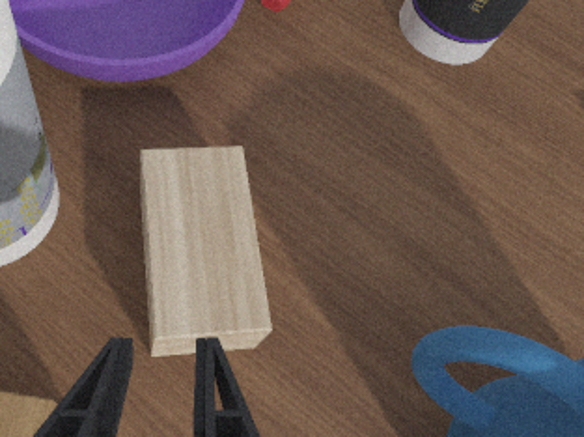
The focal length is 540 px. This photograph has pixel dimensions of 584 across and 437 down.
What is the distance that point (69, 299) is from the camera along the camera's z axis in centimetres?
19.7

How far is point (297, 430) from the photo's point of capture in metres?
0.202

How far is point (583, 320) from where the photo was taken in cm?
25.4

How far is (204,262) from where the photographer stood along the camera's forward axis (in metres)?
0.186

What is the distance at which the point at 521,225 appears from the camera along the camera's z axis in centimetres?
26.7

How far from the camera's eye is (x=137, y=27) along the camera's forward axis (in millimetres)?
254
